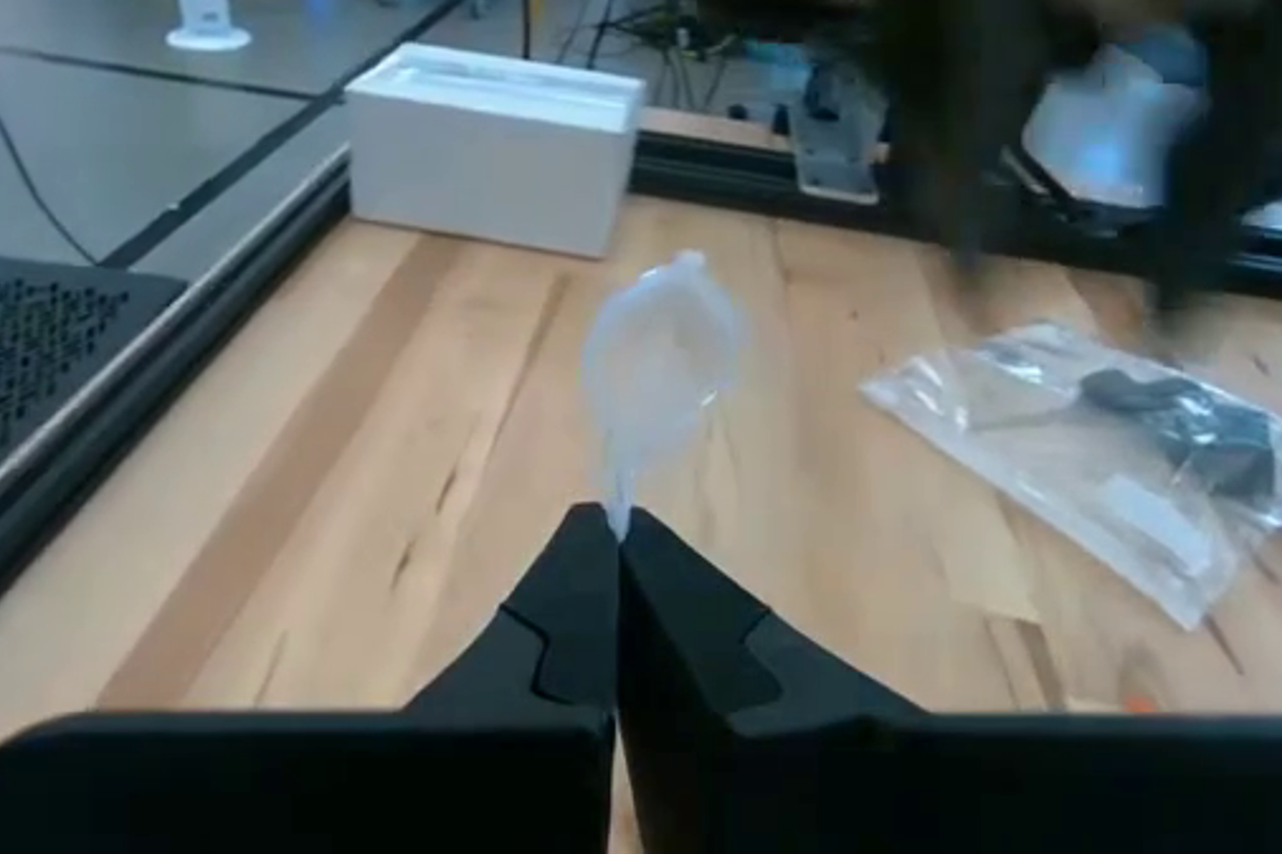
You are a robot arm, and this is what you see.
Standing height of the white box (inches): 3
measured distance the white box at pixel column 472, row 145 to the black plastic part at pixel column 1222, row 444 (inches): 16
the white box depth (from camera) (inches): 18
